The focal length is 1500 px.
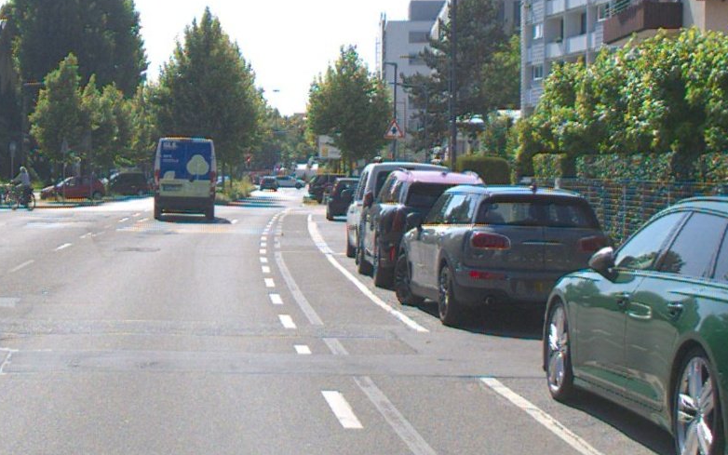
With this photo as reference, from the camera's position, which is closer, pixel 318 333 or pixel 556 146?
pixel 318 333

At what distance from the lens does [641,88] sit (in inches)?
1086

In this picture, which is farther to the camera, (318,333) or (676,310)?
(318,333)

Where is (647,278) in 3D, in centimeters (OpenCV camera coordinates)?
(167, 29, 927)

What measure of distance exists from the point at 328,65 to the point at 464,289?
64447 mm

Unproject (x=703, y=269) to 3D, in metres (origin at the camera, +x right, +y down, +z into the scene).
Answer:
(1.81, 0.21, 8.40)

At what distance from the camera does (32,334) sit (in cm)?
1344

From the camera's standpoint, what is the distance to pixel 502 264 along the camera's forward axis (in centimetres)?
1568

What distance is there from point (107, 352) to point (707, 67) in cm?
1396

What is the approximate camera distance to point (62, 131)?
78466mm

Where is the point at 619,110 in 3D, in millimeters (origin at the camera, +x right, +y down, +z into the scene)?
(4802, -2129, 29246)

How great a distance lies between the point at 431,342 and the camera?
1369 centimetres

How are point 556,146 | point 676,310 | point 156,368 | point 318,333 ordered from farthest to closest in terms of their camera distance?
point 556,146 → point 318,333 → point 156,368 → point 676,310

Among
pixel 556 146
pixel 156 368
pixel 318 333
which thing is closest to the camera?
pixel 156 368

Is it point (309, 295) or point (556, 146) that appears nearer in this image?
point (309, 295)

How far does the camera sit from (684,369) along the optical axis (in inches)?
334

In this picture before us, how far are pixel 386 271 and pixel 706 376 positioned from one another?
1365 centimetres

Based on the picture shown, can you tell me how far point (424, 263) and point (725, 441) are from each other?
1008 centimetres

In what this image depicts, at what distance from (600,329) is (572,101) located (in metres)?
23.0

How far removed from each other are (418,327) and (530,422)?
556 centimetres

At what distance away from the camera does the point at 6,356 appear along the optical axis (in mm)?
11951

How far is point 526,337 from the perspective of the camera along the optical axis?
559 inches

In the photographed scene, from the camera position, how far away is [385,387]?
10774mm
